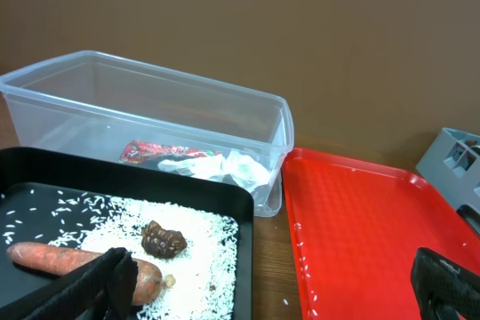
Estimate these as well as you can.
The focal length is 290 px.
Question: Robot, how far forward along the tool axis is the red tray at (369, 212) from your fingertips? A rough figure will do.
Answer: 287 mm.

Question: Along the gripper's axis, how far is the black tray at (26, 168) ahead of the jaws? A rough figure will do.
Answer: 202 mm.

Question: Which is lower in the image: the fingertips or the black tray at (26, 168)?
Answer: The fingertips.

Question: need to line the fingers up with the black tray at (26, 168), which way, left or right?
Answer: Left.

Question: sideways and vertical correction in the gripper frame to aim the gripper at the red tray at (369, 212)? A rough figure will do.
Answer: Right: 144 mm, then down: 190 mm.

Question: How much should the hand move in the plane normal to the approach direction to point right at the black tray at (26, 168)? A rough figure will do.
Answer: Left: 268 mm, then down: 71 mm.

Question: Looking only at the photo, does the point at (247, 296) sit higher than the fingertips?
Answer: No.

